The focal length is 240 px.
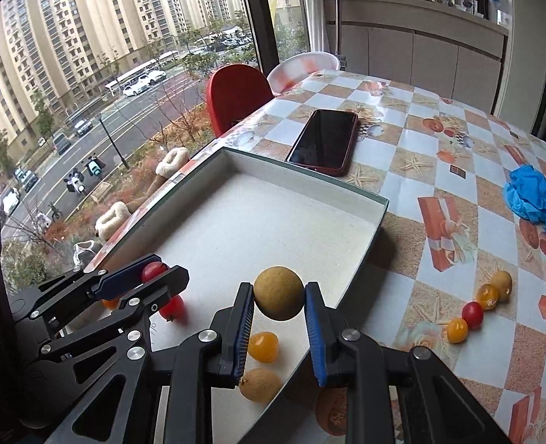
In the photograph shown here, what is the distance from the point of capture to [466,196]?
22.5 cm

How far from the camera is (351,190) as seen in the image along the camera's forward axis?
218mm

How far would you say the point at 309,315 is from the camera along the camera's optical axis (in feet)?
0.32

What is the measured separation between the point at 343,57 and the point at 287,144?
1.26 metres

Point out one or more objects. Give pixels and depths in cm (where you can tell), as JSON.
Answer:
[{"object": "round tan longan", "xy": [279, 292], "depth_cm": 10.8}, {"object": "red chair", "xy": [237, 96], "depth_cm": 87.1}, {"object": "yellow tomato", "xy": [263, 346], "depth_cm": 14.8}, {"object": "blue glove", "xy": [534, 197]}, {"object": "phone", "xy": [325, 142], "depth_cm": 31.3}]

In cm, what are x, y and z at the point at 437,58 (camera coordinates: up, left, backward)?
(98.6, -96.4, -91.8)

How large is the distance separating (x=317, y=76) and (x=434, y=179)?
0.43 metres

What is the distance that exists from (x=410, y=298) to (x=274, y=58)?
138.9 cm

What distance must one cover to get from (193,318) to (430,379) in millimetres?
184

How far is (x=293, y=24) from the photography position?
50.05 inches

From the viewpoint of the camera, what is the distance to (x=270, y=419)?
13.0cm

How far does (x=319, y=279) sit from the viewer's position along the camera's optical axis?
19.6cm

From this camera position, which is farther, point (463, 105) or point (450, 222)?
point (463, 105)

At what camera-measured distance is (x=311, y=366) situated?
15.3cm

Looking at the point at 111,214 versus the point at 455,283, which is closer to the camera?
the point at 455,283

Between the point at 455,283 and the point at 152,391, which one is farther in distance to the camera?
the point at 455,283

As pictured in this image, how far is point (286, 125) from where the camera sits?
0.37 m

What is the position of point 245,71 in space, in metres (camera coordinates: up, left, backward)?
(0.630, 0.119, -0.862)
